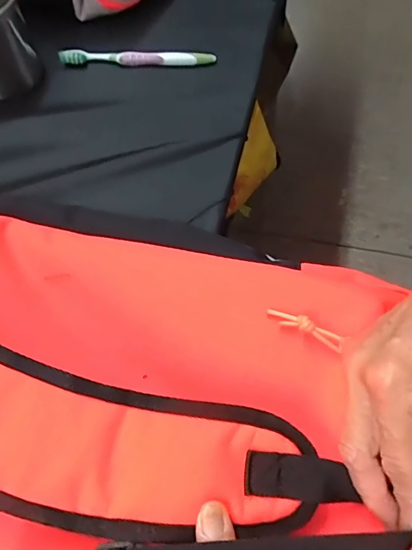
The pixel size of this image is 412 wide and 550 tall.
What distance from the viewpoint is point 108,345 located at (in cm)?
34.1

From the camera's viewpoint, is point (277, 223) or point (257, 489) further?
point (277, 223)

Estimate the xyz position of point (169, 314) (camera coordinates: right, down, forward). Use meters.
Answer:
(-0.029, 0.031, 0.345)

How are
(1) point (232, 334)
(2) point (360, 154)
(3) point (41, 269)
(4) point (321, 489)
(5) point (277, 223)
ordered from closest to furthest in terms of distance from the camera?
(4) point (321, 489) < (1) point (232, 334) < (3) point (41, 269) < (5) point (277, 223) < (2) point (360, 154)

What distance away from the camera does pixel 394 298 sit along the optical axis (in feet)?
1.084

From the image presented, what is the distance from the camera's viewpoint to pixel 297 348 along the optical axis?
317 millimetres

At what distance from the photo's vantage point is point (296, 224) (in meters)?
1.319

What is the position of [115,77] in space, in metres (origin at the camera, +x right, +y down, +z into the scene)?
(-0.110, -0.240, 0.533)

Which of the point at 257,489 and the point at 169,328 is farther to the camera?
the point at 169,328

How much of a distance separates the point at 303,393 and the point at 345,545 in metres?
0.099

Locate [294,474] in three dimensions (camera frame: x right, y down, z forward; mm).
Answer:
(52, 117, 257)

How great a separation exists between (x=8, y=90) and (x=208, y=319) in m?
0.390

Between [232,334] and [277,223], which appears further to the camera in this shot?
[277,223]

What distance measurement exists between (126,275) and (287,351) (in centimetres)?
14.1

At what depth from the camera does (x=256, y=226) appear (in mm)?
1304

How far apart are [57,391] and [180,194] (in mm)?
254

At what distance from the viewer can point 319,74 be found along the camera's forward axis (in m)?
1.446

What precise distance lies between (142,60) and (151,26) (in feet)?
0.886

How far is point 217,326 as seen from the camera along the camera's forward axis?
1.106 ft

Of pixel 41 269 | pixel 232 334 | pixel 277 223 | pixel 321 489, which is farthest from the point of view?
pixel 277 223

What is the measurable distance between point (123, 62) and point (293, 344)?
0.409m

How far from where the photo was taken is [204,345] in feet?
1.103

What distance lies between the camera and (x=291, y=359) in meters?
0.317
